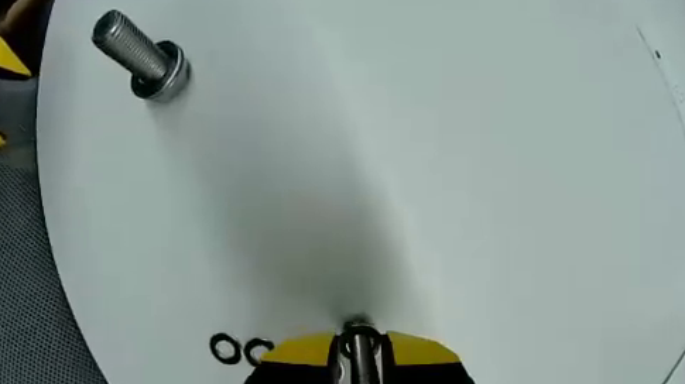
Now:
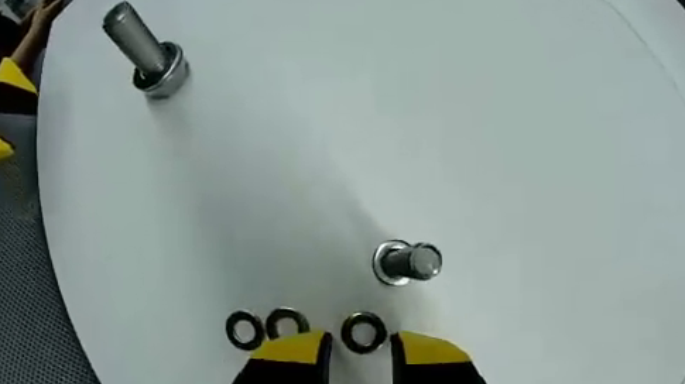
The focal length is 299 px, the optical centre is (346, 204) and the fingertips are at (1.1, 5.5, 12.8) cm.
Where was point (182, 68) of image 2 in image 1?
[183, 73]
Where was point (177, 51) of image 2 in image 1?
[178, 54]
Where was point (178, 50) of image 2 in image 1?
[179, 52]
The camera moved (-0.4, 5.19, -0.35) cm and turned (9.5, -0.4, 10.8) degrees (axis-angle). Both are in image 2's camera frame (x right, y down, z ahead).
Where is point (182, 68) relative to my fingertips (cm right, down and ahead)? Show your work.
In image 1: (183, 73)
Lens distortion: too large to triangulate
Depth by eye ≈ 14.8 cm
Right of the camera ≈ -9.9 cm
Down from the camera ≈ -8.3 cm
Offset = (right, down, depth) − fingertips = (-9.9, -8.3, 14.8) − (1.1, 5.5, 12.8) = (-11.0, -13.8, 2.0) cm
Would the fingertips close on that exact spot? no
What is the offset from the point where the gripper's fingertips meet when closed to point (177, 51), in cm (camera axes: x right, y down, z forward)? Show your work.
In image 1: (178, 54)
Lens distortion: too large to triangulate
Depth by eye ≈ 14.1 cm
Right of the camera ≈ -10.2 cm
Down from the camera ≈ -9.2 cm
Offset = (right, down, depth) − fingertips = (-10.2, -9.2, 14.1) − (1.1, 5.5, 12.8) = (-11.3, -14.7, 1.3) cm
Would the fingertips close on that exact spot? no
